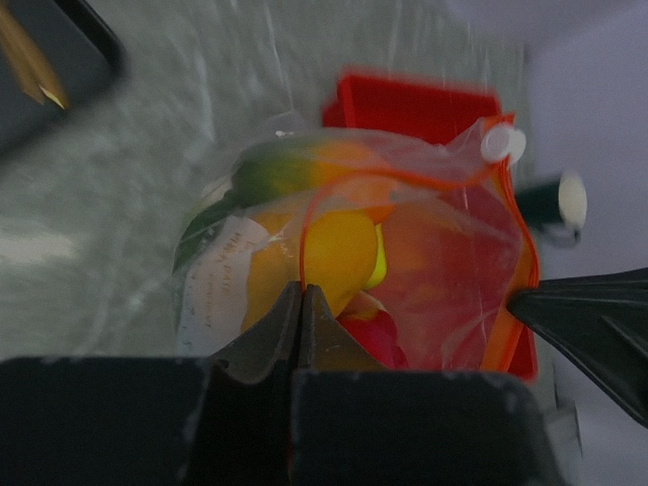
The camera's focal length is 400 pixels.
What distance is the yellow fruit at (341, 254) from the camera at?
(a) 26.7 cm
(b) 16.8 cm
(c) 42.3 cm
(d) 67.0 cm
(b)

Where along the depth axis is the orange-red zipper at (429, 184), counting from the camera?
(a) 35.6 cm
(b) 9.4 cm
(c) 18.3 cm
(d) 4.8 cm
(c)

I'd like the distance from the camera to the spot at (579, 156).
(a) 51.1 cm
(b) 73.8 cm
(b)

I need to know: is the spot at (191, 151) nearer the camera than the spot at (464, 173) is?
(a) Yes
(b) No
(b)

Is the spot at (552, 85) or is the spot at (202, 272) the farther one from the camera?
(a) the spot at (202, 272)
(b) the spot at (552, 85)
(b)

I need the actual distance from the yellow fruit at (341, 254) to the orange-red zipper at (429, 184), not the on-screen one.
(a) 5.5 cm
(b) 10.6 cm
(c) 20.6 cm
(a)

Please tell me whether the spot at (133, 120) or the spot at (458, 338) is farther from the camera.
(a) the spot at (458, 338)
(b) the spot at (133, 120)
(b)

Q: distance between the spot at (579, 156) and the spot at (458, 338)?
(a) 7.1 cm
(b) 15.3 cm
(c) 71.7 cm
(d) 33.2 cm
(c)

